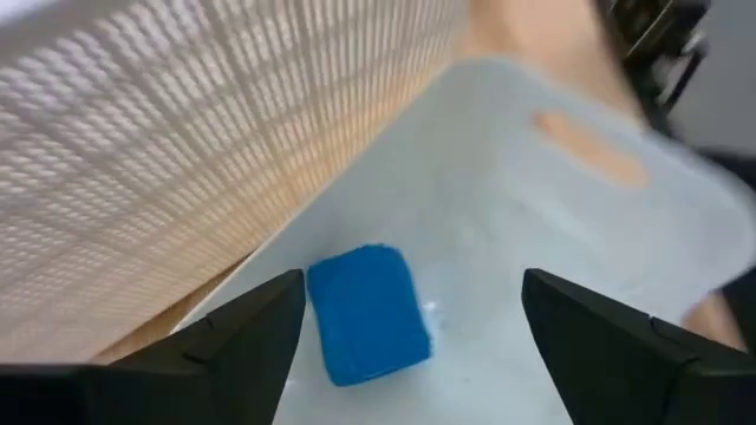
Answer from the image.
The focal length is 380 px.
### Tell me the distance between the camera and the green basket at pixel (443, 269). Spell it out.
Not in the image.

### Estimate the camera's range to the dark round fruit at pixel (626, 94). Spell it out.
Dark round fruit not found.

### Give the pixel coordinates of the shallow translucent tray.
(567, 237)

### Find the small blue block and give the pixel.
(369, 315)

